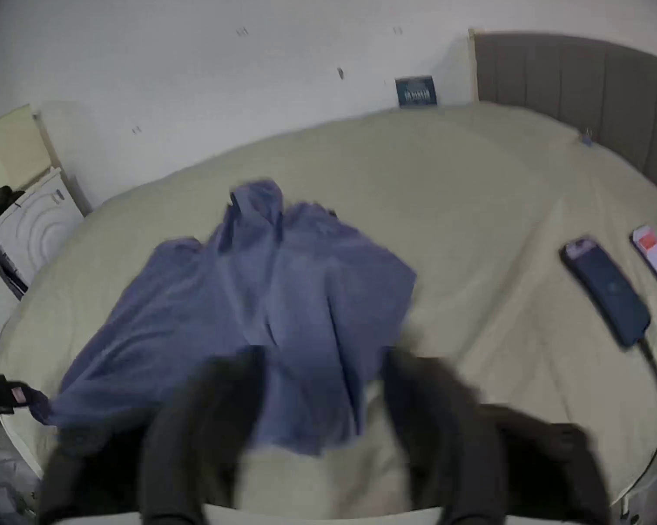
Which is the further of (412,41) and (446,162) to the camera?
(412,41)

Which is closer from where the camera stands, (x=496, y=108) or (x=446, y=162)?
(x=446, y=162)

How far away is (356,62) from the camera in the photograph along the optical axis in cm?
76.2

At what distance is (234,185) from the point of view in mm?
551

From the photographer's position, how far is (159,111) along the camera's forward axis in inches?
31.04

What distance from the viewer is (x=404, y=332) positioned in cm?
20.3

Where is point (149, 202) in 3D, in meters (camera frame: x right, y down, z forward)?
(-0.601, -0.191, 0.672)

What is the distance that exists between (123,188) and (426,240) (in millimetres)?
1477

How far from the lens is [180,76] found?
0.705m

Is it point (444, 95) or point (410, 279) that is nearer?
point (410, 279)

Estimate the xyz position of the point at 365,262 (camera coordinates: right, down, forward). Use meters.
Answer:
(0.038, 0.000, 0.252)

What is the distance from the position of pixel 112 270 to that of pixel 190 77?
0.854 meters

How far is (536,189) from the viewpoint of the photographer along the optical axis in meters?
0.288

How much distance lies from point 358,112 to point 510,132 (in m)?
0.652

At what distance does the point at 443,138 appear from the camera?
49.8 cm

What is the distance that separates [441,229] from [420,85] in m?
0.931

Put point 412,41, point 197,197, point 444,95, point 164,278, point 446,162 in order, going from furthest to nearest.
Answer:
point 444,95
point 412,41
point 197,197
point 446,162
point 164,278

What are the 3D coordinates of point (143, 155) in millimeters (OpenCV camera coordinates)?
(-910, -504, 911)

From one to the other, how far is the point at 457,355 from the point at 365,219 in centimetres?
21.2

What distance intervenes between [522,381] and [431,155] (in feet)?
1.407

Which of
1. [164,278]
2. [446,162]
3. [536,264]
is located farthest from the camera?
[446,162]

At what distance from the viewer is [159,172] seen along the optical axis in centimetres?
98.1

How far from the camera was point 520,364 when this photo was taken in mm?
157
